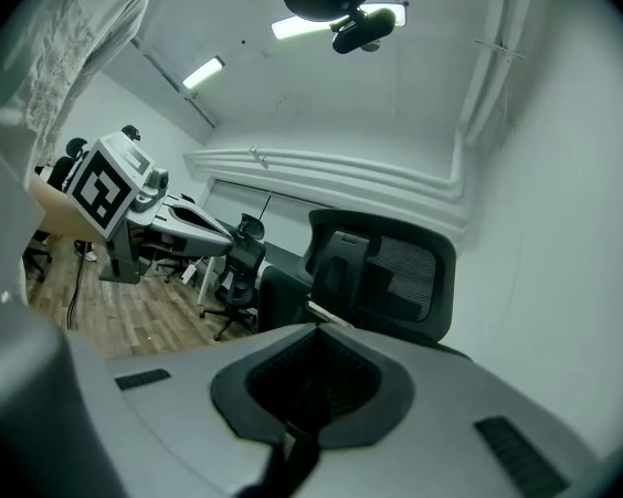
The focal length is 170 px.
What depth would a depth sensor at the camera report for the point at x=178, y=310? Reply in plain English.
The point at x=178, y=310 sits about 1.39 m away.
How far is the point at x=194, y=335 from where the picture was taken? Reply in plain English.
1.21 m, roughly.
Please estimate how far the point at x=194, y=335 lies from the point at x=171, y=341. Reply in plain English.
Roughly 0.23 m.
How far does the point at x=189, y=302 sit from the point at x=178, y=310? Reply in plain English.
0.26 m or so.
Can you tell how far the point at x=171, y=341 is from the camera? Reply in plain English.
Close to 0.99 m.
